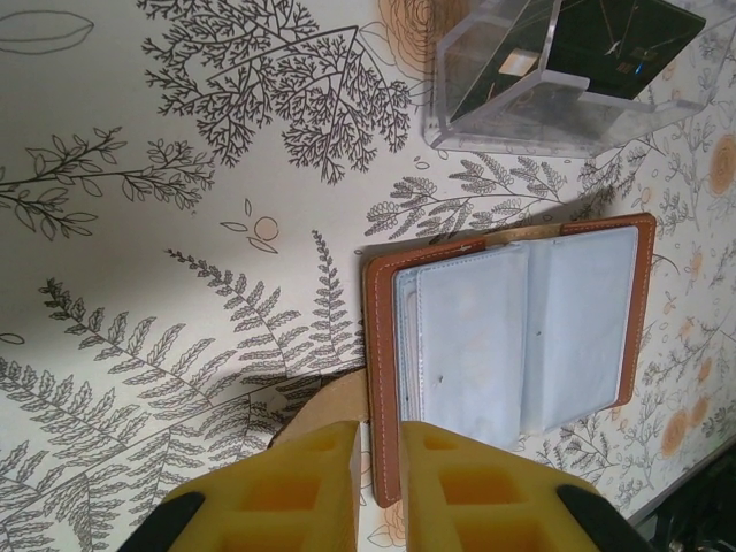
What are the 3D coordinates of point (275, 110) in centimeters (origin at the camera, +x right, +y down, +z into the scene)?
(-2.8, -4.8, 12.9)

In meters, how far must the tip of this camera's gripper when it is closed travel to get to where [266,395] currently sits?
0.064

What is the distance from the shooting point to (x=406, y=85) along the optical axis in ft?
0.495

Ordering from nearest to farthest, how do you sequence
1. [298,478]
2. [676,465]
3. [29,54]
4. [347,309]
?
[298,478]
[29,54]
[347,309]
[676,465]

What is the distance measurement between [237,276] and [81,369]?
47 mm

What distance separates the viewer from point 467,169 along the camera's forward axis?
0.569 feet

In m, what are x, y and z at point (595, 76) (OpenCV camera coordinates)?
(0.080, -0.072, 0.159)

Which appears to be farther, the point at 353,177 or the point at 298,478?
the point at 353,177

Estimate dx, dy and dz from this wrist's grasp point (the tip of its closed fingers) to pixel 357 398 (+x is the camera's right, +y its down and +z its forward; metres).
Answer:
(-0.007, 0.010, 0.071)

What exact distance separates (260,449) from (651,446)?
31.0cm

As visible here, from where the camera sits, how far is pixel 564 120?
16.0 centimetres

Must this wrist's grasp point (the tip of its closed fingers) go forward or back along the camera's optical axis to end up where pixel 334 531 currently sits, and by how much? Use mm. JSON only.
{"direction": "back", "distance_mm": 38}

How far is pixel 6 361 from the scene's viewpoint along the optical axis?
0.349 ft

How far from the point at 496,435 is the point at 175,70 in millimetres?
184

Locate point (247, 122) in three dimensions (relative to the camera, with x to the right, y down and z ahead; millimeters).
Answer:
(-35, -43, 125)

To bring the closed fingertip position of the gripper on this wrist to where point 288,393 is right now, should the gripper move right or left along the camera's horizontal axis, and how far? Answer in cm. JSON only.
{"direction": "left", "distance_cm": 3.0}

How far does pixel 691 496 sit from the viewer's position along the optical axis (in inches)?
14.77

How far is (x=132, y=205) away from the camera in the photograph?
11.4 centimetres

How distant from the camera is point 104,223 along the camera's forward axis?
111 mm

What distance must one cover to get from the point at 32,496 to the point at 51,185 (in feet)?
0.263

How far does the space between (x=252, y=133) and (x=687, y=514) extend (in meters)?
0.458

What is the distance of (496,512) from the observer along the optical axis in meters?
0.058

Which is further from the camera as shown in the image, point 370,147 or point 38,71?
point 370,147

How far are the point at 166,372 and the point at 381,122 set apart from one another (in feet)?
0.335

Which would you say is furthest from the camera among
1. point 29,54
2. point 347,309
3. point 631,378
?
point 631,378

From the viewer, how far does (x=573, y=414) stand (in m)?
0.220
